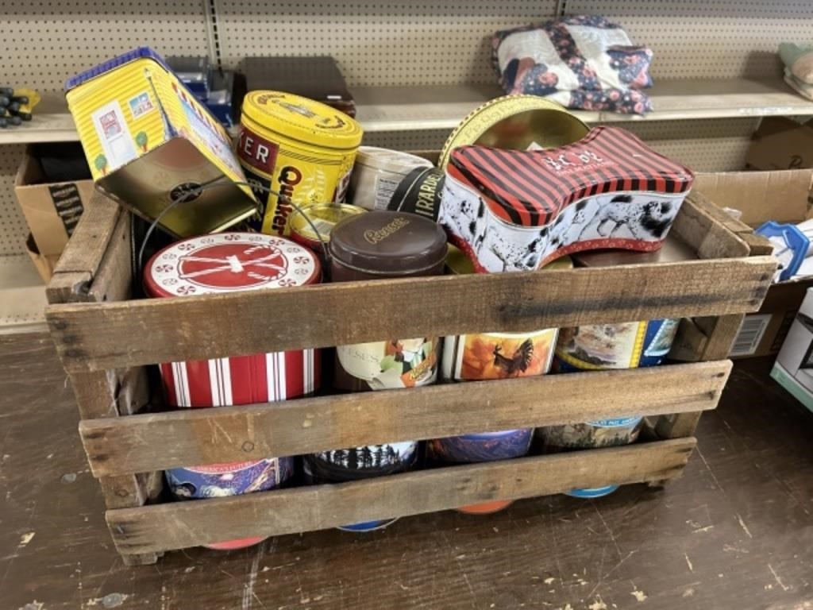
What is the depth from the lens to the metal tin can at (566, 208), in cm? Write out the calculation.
Edge pixels: (437, 216), (694, 180)
True size across the view: about 36.1 cm
Size in pixels = sqrt((694 - 437)^2 + (216 - 180)^2) = 260 px
Focal length: about 650 px
Distance from the camera = focal length * true size / size in pixels = 650 * 36.1 / 260 = 90.2 cm
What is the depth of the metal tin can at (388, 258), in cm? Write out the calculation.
Edge pixels: (387, 210), (387, 390)
True size across the view: about 24.6 cm
Size in pixels = 390 - 210 = 180 px
Distance from the camera = focal length * true size / size in pixels = 650 * 24.6 / 180 = 88.8 cm
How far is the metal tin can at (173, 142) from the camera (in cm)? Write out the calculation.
Edge pixels: (117, 56), (196, 236)
True size across the view: about 26.5 cm
Size in pixels = sqrt((196 - 117)^2 + (236 - 56)^2) = 197 px
Distance from the camera = focal length * true size / size in pixels = 650 * 26.5 / 197 = 87.4 cm
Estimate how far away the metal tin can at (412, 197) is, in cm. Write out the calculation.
Edge pixels: (433, 166), (422, 216)
True size across the view: about 8.1 cm
Size in pixels = sqrt((433 - 422)^2 + (216 - 166)^2) = 51 px
Distance from the camera = focal length * true size / size in pixels = 650 * 8.1 / 51 = 103.2 cm
